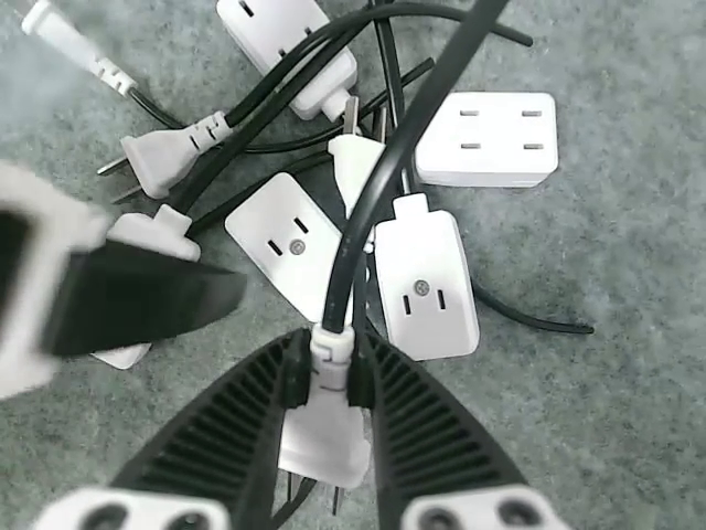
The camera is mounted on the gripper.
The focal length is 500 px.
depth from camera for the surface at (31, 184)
The depth of the surface at (31, 184) is 10.2 cm.

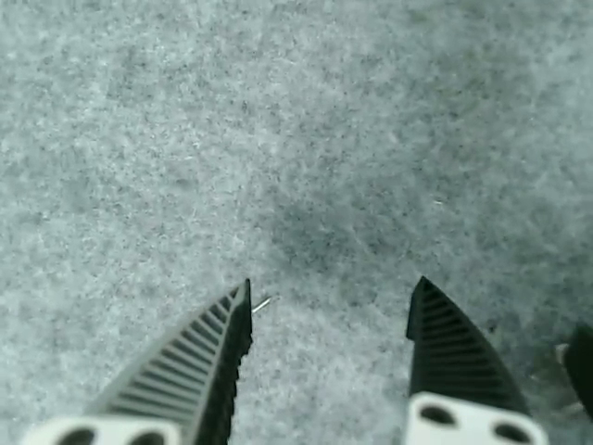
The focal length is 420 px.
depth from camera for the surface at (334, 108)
The depth of the surface at (334, 108) is 14.8 cm.

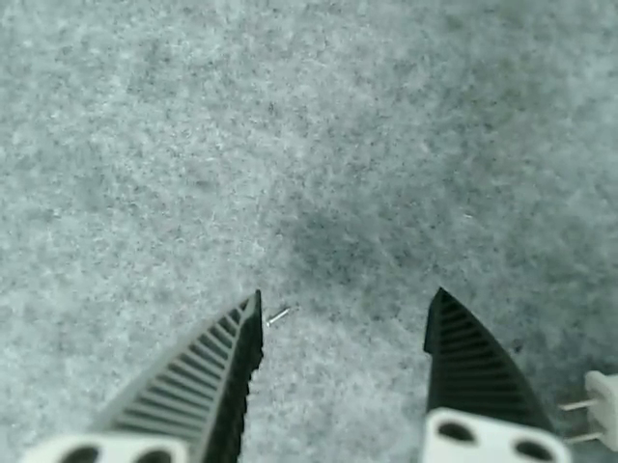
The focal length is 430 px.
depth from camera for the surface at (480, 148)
The depth of the surface at (480, 148) is 14.9 cm.

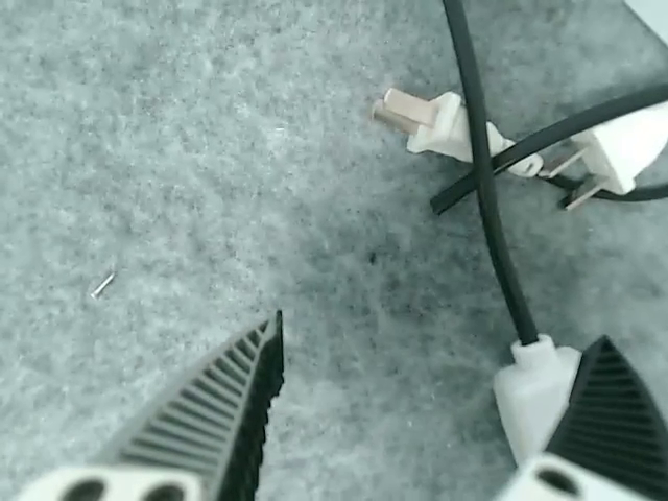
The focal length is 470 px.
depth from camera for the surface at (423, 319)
The depth of the surface at (423, 319) is 15.1 cm.

